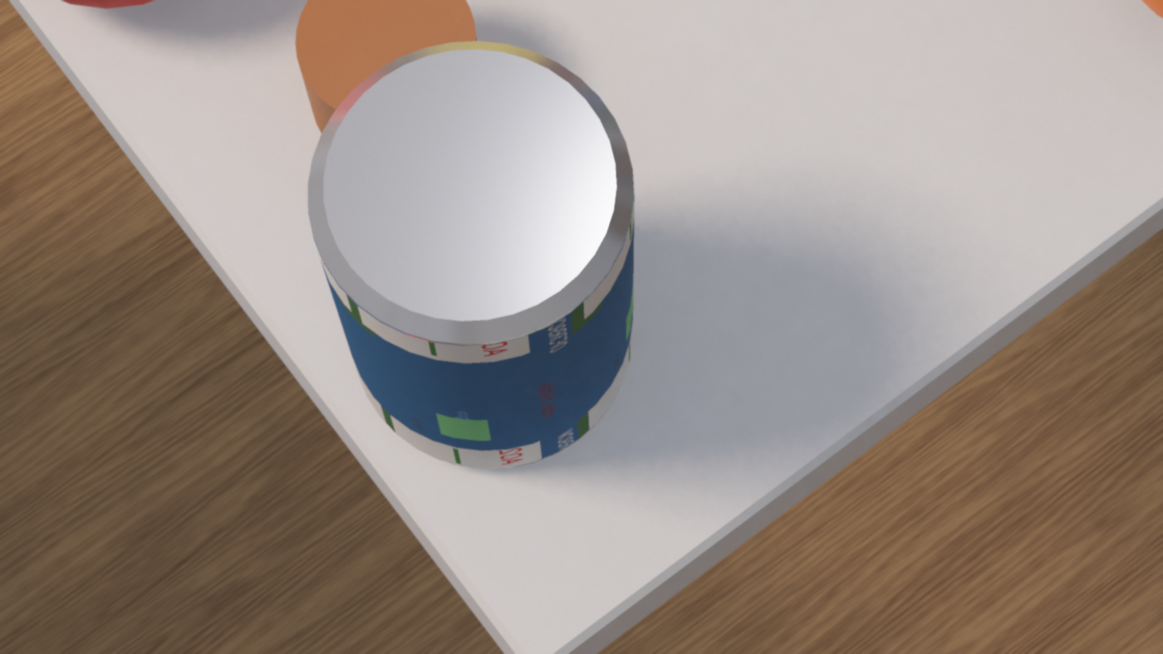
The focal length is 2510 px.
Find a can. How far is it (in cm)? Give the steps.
Position in the image: (479, 250)
Endpoints: (319, 254), (633, 254)
Apparent span = 633 - 319 = 314 px
True span ≈ 7.2 cm
Depth = focal length * true span / apparent span = 2510 * 7.2 / 314 = 57.6 cm
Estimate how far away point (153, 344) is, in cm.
150.5
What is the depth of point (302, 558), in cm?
146.0
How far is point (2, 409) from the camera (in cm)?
149.3
